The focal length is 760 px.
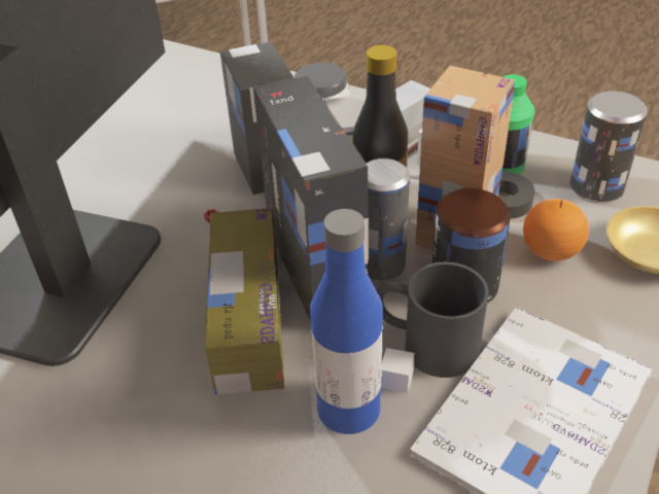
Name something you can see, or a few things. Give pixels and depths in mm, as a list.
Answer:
- box (460, 140): 770 mm
- can (608, 146): 880 mm
- mug (440, 334): 707 mm

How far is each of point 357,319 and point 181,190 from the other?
0.451 metres

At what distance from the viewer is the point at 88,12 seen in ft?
2.686

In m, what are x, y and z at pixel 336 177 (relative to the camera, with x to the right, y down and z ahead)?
(0.006, -0.061, 0.675)

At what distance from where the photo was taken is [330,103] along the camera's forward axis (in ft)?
3.022

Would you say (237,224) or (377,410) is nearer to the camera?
(377,410)

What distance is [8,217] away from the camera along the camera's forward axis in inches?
37.54

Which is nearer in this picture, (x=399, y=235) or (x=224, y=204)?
(x=399, y=235)

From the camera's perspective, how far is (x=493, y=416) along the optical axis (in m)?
0.699

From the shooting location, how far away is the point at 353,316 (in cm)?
60.5

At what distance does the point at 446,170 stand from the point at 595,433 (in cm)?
29.8

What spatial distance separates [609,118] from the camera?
0.860 metres

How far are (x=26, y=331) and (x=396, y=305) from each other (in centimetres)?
39.0

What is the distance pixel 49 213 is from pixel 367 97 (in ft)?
1.133

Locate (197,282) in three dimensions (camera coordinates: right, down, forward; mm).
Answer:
(-148, 40, 857)

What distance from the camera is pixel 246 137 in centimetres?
91.2

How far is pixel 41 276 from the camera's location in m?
0.819

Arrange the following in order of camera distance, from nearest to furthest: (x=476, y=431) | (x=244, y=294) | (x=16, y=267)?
(x=476, y=431) → (x=244, y=294) → (x=16, y=267)
